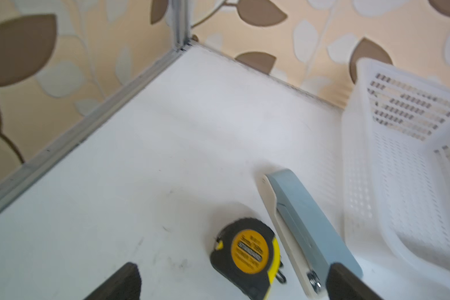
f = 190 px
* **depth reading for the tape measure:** 0.204 metres.
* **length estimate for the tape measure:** 0.095 metres.
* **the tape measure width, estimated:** 0.066 metres.
